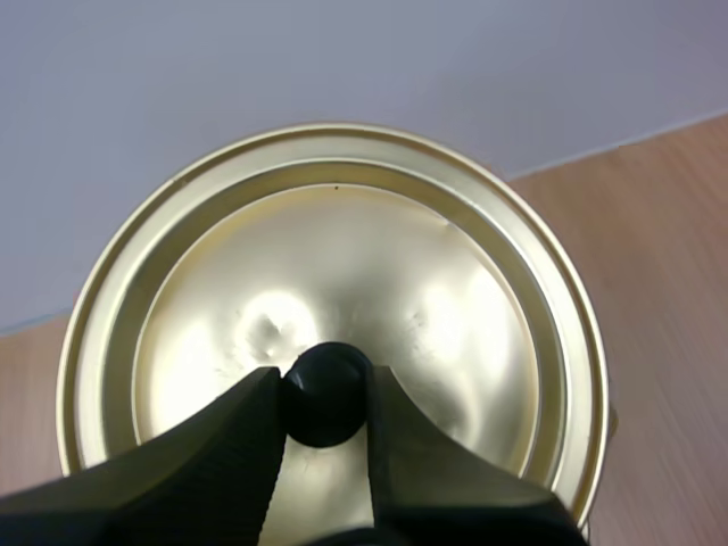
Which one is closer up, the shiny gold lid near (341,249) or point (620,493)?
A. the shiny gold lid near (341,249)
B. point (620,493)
A
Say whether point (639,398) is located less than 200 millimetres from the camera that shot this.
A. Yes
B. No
B
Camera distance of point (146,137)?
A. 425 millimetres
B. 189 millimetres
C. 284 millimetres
A
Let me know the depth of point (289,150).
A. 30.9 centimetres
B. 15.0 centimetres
B
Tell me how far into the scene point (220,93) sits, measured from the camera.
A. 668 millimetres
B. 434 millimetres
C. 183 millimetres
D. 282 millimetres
B
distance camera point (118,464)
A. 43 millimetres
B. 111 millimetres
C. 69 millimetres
C
